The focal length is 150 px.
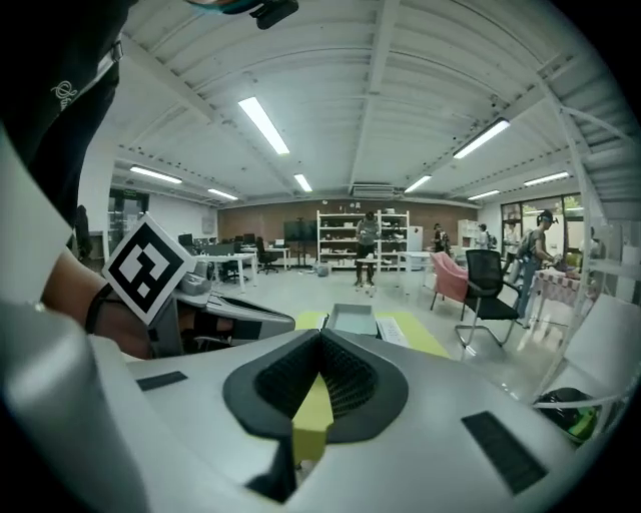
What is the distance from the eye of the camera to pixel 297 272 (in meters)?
4.811

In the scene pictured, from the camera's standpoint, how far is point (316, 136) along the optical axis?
2.224m

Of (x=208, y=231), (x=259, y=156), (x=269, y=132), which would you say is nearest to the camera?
(x=269, y=132)

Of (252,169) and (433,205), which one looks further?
(433,205)

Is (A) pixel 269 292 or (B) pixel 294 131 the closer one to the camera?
(B) pixel 294 131

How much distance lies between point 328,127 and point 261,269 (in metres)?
4.435

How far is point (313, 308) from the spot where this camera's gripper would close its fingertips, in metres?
2.332

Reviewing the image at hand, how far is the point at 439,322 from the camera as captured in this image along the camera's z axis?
1.605m

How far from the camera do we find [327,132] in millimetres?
2101

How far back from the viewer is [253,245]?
5.365 meters

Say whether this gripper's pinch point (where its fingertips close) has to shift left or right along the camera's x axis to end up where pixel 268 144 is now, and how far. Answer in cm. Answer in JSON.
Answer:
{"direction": "left", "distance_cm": 92.6}

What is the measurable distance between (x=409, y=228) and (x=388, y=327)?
15.650 ft

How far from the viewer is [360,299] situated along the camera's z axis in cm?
259.7

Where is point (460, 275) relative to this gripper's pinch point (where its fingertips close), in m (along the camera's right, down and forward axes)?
(1.983, 0.193, 1.572)

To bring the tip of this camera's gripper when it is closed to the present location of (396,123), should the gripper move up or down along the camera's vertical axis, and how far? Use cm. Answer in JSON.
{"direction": "up", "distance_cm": 205.9}

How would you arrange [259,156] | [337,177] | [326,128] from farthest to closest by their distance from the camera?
[337,177], [259,156], [326,128]

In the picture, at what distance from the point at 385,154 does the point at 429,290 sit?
295.9cm

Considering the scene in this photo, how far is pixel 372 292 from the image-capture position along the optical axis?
272.4 cm

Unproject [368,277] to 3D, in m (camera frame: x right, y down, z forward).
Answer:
(1.108, 0.444, 3.349)

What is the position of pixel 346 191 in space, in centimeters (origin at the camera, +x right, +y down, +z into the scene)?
(90.3, -221.1, 485.2)

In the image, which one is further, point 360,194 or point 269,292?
point 360,194

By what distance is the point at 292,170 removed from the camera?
11.847ft

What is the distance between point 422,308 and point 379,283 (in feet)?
4.588

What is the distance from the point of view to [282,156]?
2886 mm

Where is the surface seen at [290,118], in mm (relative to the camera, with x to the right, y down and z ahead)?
(-408, -2007, 1733)

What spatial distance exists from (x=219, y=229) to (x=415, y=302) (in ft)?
22.480

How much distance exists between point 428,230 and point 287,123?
16.161 ft
